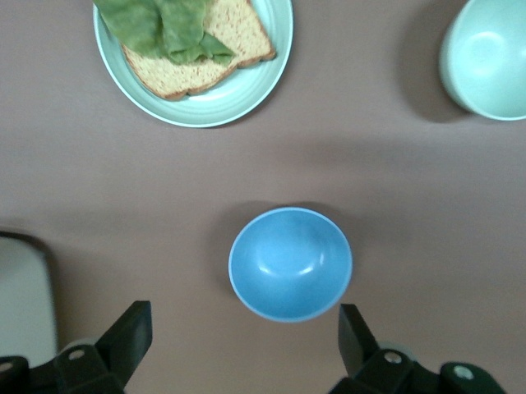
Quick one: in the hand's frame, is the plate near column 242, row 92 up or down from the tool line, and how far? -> 165 millimetres up
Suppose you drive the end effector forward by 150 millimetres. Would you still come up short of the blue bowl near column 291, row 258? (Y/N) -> Y
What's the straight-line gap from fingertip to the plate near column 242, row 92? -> Around 261 millimetres
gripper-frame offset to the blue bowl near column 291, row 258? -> 42 millimetres to the right, 30 millimetres down, 228 millimetres forward
